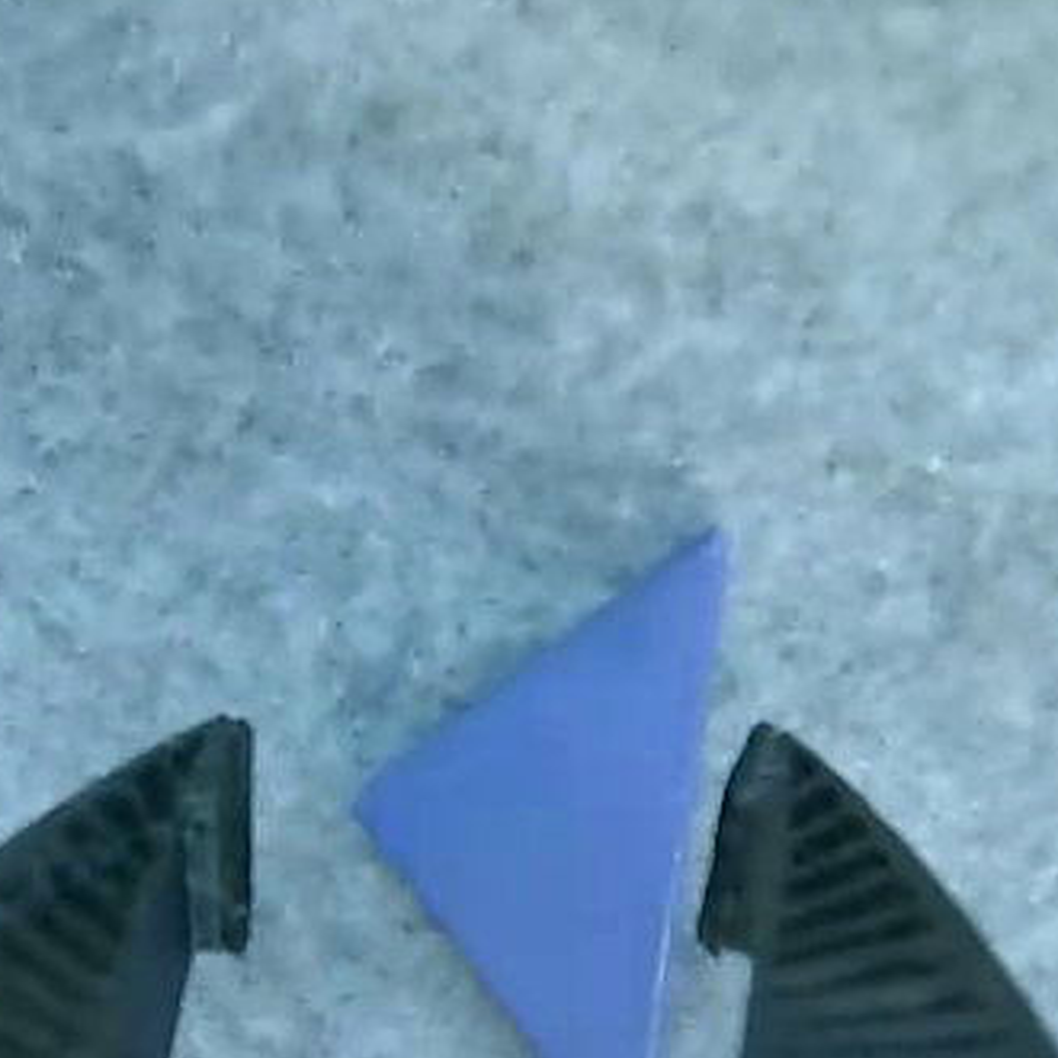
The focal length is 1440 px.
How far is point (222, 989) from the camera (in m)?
0.163
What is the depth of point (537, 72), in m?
0.147
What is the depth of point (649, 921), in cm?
14.6
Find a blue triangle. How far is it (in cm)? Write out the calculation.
Location: (537, 815)
Endpoints: (360, 804), (684, 849)
Span in the image = √((684 - 360)² + (849 - 804)²) = 327 px
True span ≈ 3.4 cm
Depth = focal length · true span / span in the image = 1440 · 3.4 / 327 = 15.0 cm
